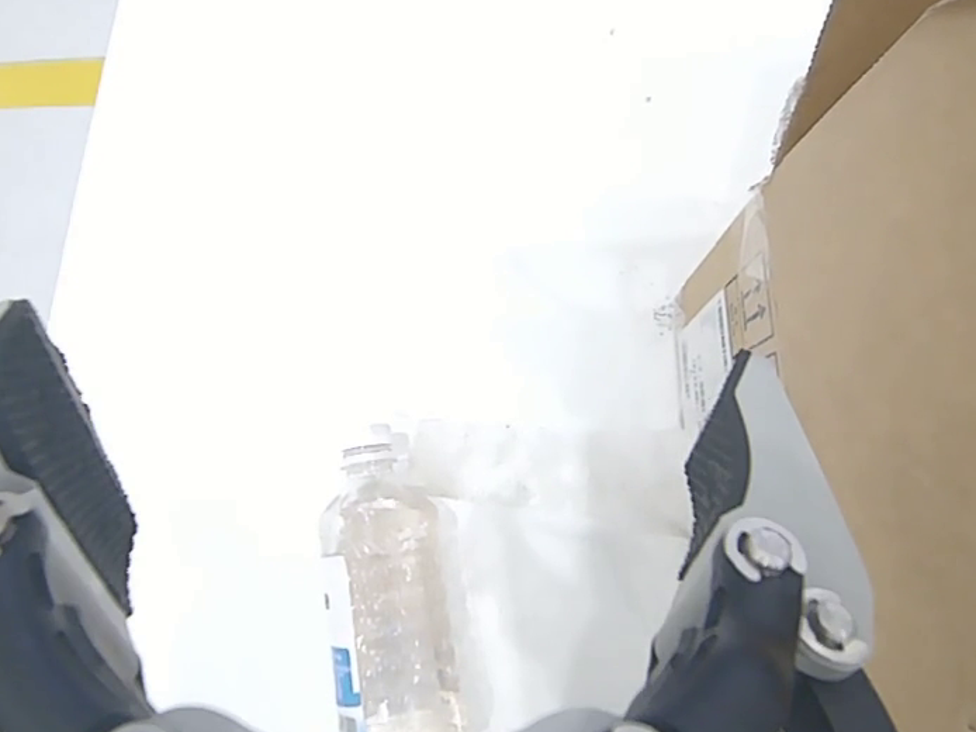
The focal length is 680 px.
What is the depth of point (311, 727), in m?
0.374
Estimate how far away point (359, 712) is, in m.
0.336
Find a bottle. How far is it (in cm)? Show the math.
Location: (394, 652)
Edge pixels: (328, 604), (446, 587)
Size in the image = √((446 - 328)² + (604 - 587)²) = 119 px
Real size ≈ 6.8 cm
Depth = focal length · real size / size in the image = 680 · 6.8 / 119 = 38.9 cm
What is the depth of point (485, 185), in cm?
42.8
